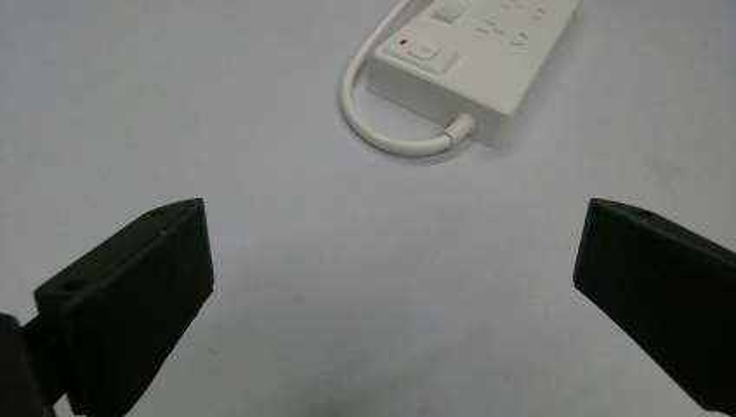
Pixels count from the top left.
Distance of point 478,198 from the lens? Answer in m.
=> approximately 0.188m
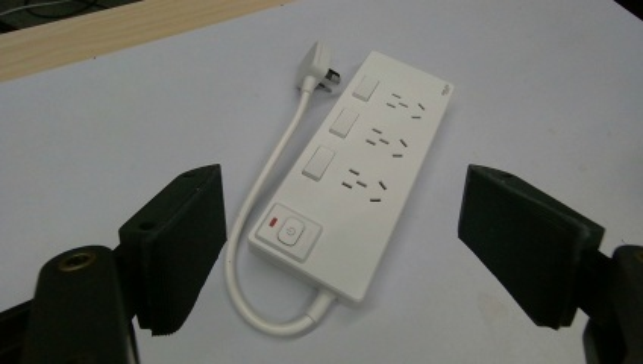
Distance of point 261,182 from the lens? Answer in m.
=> approximately 0.249m
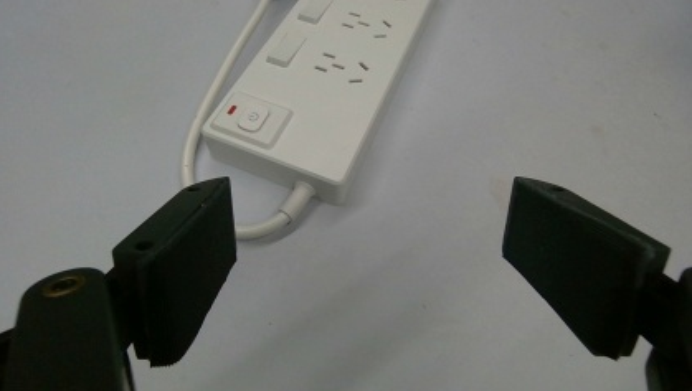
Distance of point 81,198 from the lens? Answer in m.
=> approximately 0.200m
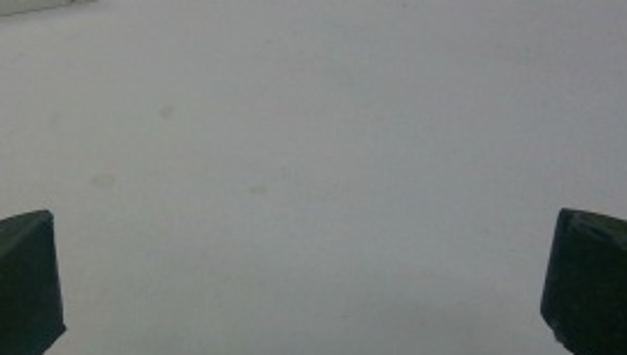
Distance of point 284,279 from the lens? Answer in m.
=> approximately 0.166m
